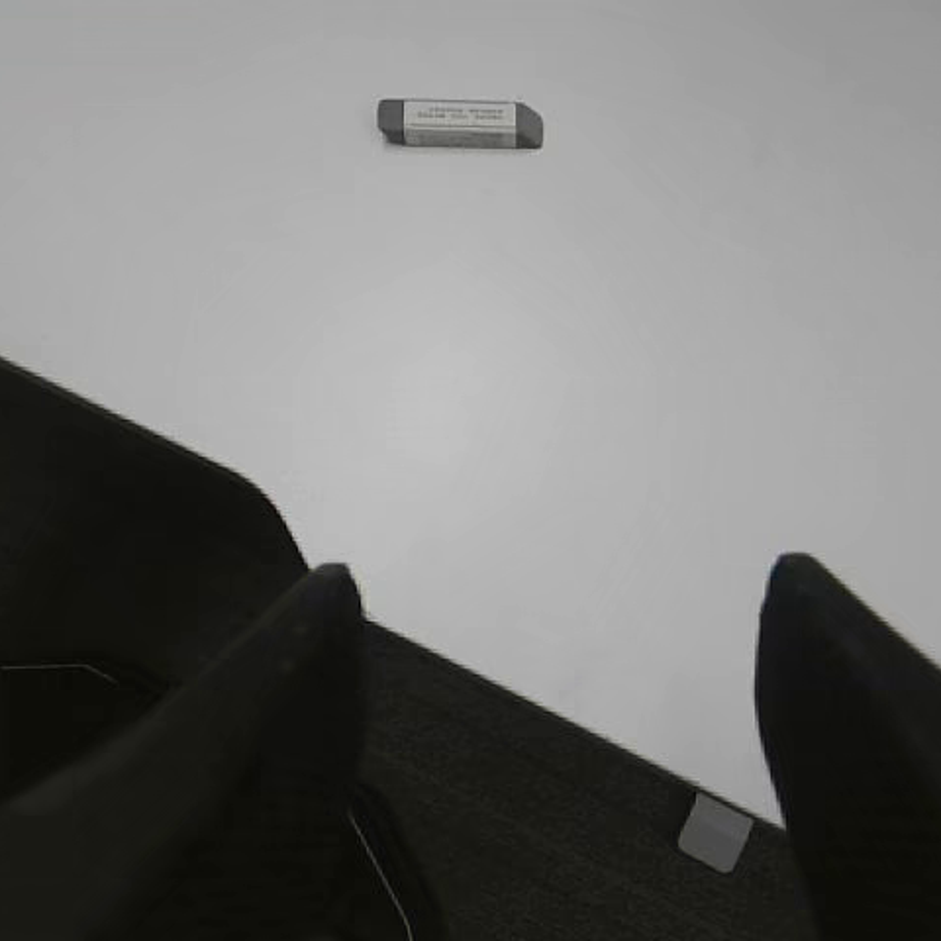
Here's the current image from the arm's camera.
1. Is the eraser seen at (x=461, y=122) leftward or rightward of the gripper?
left
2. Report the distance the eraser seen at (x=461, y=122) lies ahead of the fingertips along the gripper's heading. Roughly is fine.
~29 cm
